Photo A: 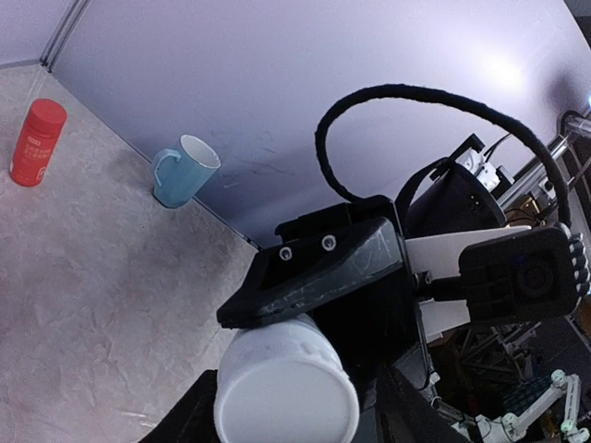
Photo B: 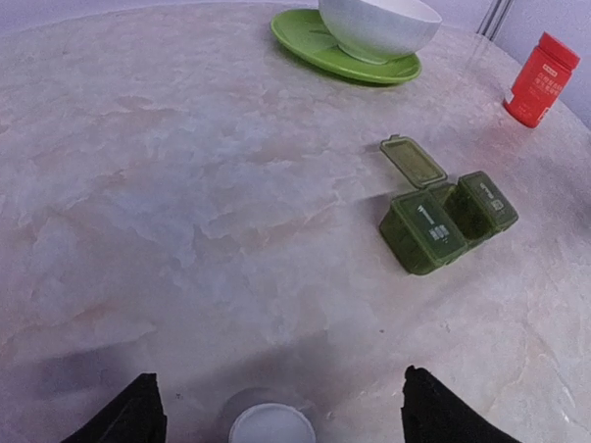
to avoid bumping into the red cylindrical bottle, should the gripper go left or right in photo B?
left

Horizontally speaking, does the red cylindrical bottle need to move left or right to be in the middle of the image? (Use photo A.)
right

